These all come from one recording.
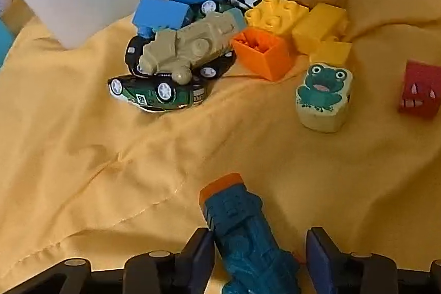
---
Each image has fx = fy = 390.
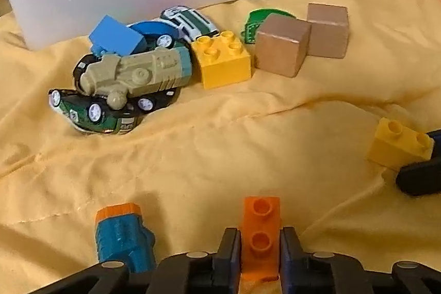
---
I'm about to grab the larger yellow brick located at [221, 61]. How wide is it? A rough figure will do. ~3 cm
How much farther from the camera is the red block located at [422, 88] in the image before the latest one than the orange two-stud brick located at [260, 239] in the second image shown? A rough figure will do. 3 cm
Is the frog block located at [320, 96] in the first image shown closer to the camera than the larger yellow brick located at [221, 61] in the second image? Yes
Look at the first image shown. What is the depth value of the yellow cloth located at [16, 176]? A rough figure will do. ~21 cm
